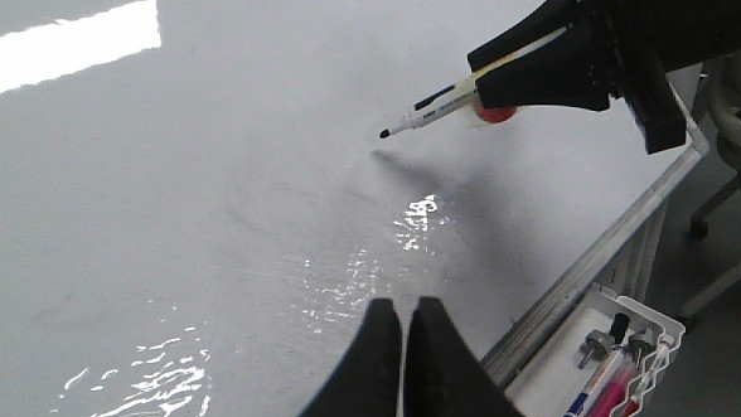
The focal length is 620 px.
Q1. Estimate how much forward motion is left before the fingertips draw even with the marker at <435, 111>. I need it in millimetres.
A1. 267

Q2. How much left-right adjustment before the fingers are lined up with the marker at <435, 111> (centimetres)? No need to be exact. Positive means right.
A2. 2

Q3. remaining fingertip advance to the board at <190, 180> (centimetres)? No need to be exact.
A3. 20

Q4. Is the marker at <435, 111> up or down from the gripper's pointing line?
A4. down

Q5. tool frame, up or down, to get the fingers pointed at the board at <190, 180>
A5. down

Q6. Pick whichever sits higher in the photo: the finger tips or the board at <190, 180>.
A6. the board at <190, 180>

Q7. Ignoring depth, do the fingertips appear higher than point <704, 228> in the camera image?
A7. no

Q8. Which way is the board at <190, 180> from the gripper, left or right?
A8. left

